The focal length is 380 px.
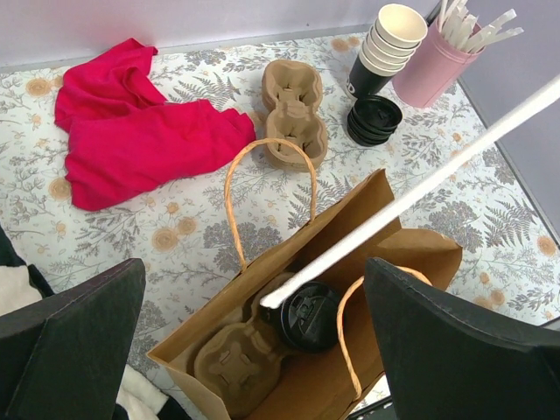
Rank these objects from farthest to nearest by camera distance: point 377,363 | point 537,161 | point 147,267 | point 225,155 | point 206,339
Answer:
point 537,161 > point 225,155 > point 147,267 > point 206,339 > point 377,363

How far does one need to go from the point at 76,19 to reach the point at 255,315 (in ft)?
1.88

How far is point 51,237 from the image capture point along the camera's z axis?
546 millimetres

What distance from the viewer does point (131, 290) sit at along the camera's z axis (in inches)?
5.09

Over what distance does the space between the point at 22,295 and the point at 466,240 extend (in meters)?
0.72

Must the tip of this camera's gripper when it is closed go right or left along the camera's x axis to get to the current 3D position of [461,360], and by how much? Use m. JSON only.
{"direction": "right", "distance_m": 0.048}

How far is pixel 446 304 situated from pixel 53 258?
58.1cm

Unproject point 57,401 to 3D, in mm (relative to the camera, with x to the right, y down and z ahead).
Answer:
(-50, 43, 81)

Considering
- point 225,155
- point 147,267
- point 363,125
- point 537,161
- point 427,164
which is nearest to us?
point 147,267

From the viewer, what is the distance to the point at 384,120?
73.3 centimetres

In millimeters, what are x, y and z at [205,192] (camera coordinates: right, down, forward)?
(-128, -30, 635)

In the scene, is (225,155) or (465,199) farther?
(465,199)

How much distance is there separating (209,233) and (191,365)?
20.4 centimetres

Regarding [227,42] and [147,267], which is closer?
[147,267]

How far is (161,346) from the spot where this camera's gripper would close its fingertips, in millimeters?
155

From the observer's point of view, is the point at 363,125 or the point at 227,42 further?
the point at 227,42

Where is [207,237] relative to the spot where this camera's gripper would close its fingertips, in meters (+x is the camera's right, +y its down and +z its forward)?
(-0.108, 0.024, 0.457)

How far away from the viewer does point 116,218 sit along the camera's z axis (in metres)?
0.58

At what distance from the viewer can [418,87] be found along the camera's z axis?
789 millimetres

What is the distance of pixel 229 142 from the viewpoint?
65.7 cm

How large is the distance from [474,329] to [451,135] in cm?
83.4

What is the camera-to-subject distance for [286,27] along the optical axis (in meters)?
0.82

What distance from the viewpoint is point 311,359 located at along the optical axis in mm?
498

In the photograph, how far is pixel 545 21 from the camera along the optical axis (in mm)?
768

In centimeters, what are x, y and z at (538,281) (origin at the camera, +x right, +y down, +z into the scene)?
(49.0, 13.6, 73.1)

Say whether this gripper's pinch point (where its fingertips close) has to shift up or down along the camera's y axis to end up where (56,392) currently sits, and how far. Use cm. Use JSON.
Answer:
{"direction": "down", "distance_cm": 2.1}

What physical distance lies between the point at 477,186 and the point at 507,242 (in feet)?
0.41
